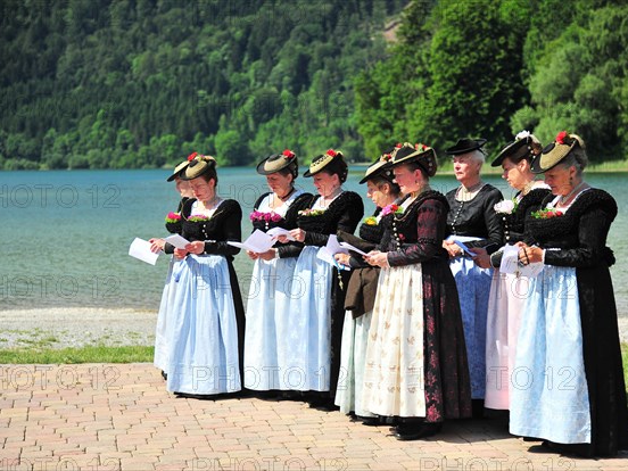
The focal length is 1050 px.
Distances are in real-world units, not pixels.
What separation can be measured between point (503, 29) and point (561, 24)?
3646 millimetres

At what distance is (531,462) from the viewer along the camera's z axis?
681 centimetres

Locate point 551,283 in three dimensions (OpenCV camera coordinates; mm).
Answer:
(1577, 322, 7012)

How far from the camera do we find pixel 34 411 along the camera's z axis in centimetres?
857

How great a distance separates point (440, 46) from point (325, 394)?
5533 cm

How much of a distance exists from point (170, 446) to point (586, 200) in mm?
3311

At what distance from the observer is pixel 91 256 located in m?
31.6

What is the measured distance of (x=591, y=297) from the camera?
22.6 feet

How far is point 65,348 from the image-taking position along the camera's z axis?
485 inches

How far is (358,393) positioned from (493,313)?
3.84 ft

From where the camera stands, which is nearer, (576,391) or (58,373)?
(576,391)

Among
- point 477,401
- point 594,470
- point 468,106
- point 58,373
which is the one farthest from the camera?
point 468,106

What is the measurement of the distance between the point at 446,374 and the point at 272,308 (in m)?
2.21

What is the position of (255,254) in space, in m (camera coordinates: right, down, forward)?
(-0.51, 0.16, 9.20)

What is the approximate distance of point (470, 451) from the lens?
7143 millimetres

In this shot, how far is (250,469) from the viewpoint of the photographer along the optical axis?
22.2 feet

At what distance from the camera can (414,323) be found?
745 cm

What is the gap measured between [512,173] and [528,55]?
5723 centimetres

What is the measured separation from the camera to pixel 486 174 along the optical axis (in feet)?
168

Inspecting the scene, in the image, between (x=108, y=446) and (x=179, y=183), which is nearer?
(x=108, y=446)

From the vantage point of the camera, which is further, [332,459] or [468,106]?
[468,106]

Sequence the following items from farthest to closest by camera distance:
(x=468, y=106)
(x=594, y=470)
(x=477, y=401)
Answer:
1. (x=468, y=106)
2. (x=477, y=401)
3. (x=594, y=470)

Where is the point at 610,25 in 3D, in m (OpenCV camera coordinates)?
(15.61, -11.05, 55.56)
